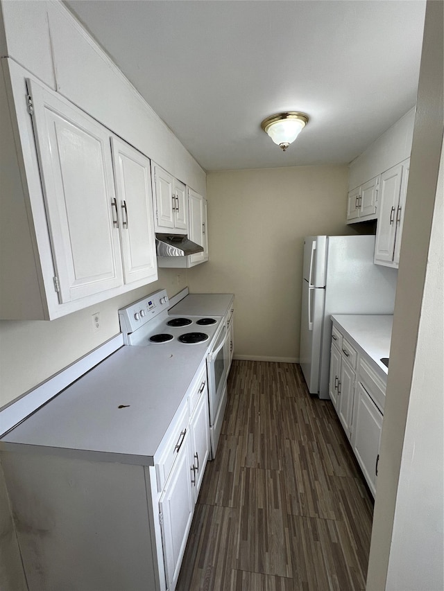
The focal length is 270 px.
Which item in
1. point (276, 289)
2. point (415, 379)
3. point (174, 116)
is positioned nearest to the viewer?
point (415, 379)

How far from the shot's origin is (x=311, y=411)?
2.68m

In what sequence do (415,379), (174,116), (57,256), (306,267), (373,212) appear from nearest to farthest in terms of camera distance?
(415,379)
(57,256)
(174,116)
(373,212)
(306,267)

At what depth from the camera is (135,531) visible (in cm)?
105

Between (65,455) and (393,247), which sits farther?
(393,247)

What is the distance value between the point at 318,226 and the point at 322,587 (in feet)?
10.2

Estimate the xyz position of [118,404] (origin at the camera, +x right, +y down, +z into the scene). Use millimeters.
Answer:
(-480, 507, 1275)

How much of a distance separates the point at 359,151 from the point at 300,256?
4.06 ft

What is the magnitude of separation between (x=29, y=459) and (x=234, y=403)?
204cm

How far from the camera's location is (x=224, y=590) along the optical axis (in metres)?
1.32

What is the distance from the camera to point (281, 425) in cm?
249

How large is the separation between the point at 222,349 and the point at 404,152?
2.05m

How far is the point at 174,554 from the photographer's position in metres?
1.23

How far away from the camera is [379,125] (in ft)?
6.79

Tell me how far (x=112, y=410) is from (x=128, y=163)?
4.07ft

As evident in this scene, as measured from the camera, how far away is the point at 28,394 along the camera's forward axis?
1.18 metres

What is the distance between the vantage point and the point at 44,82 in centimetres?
90

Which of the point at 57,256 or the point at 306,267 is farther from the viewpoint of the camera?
the point at 306,267

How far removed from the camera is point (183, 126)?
203 centimetres

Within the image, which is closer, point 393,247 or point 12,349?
point 12,349

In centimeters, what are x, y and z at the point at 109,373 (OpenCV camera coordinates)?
(-64, 45, 157)

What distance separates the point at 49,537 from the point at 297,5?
89.5 inches

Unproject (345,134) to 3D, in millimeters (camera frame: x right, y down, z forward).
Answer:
(1015, -1319, 2244)
